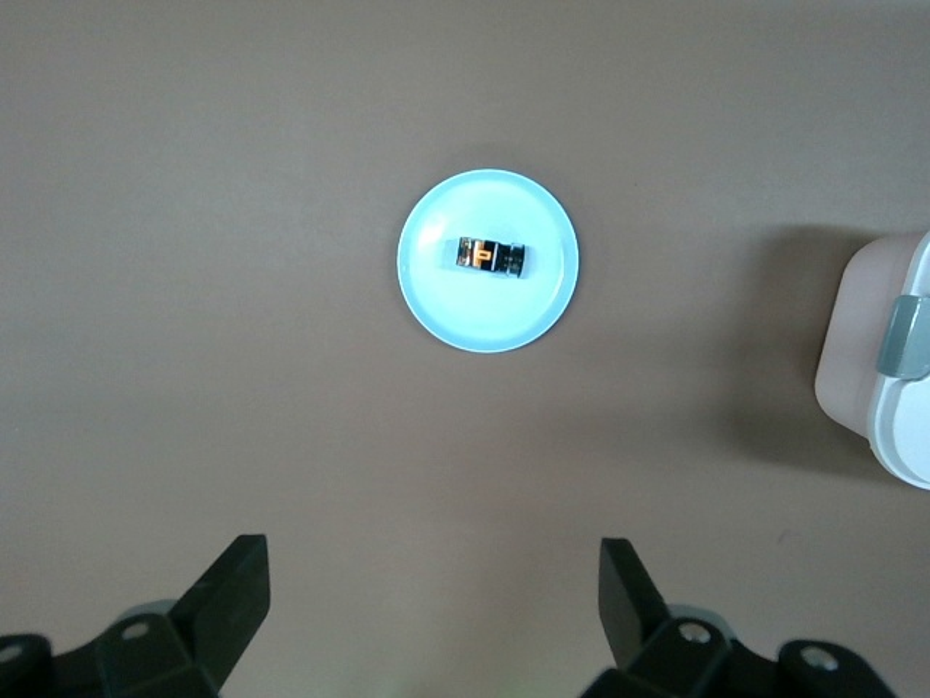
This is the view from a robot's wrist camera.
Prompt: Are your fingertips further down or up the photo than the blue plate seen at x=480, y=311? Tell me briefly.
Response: The fingertips are further down in the photo.

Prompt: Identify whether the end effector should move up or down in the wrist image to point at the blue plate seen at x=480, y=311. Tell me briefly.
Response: Up, in its own frame.

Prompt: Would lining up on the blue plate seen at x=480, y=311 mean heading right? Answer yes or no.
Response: Yes

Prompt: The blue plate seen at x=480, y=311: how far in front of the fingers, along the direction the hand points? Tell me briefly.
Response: The blue plate seen at x=480, y=311: 441 millimeters.

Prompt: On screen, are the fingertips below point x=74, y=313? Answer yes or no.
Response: Yes.

